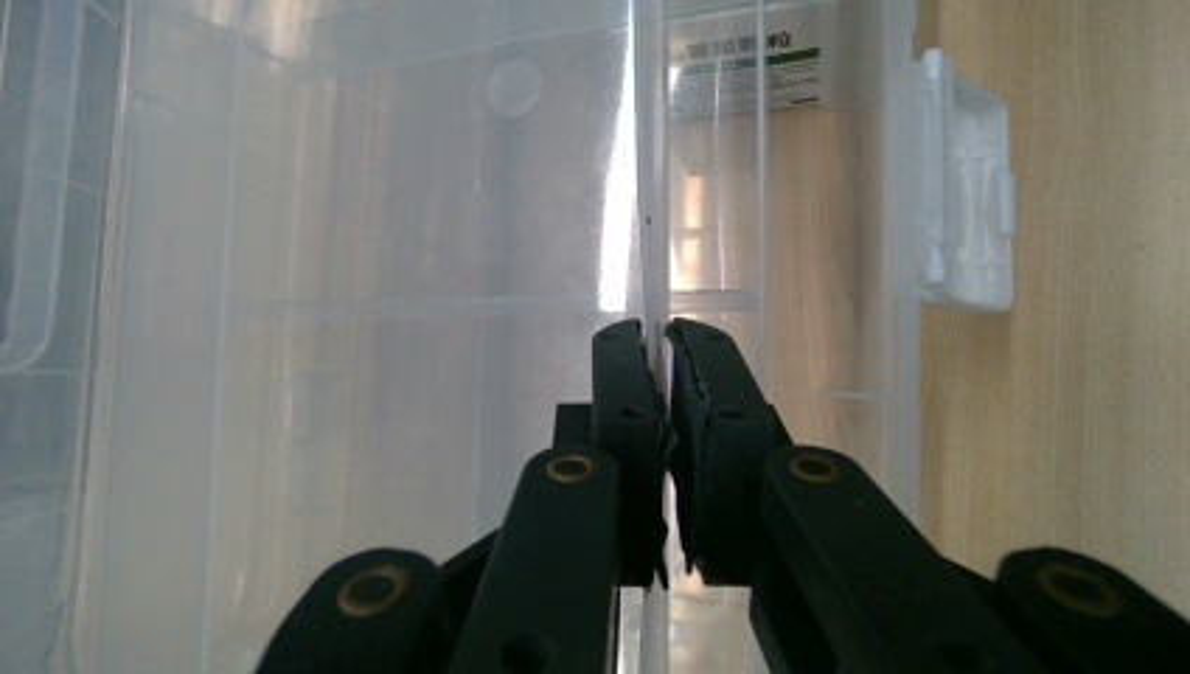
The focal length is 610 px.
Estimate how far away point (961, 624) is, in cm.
5.0
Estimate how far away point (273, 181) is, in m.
0.250
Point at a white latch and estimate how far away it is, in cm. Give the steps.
Pixel: (972, 122)
Opposite edges: (965, 82), (965, 304)
Span in pixels = 304 - 82 = 222 px
Real span ≈ 6.7 cm
Distance from the camera = focal length × real span / span in pixels = 610 × 6.7 / 222 = 18.4 cm
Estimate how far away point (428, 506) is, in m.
0.219
